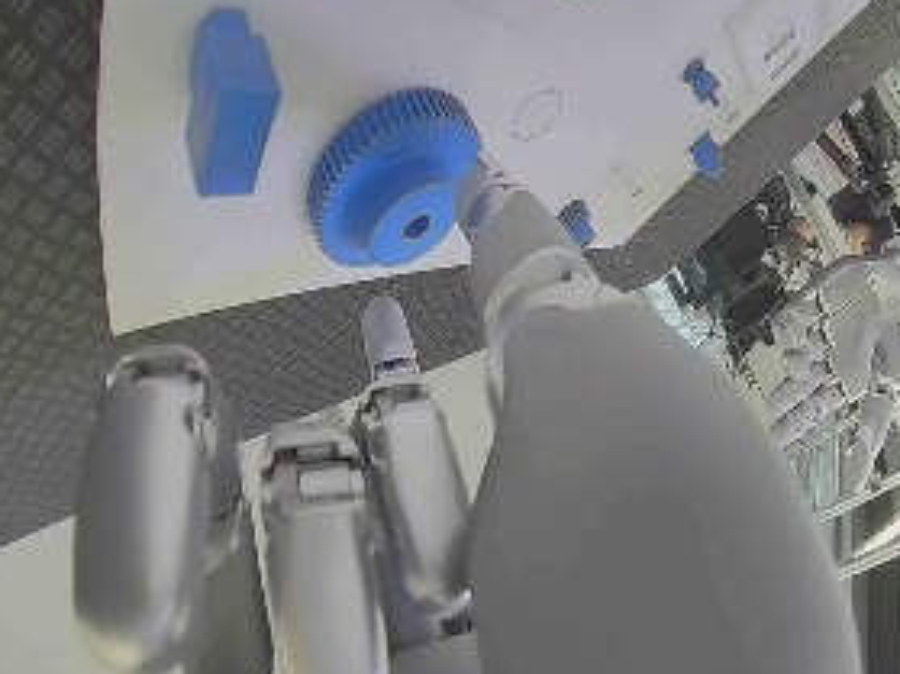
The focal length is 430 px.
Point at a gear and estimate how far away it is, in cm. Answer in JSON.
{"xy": [395, 172], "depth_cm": 11.9}
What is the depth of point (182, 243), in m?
0.102
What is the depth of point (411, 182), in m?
0.122
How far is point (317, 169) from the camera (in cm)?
11.3
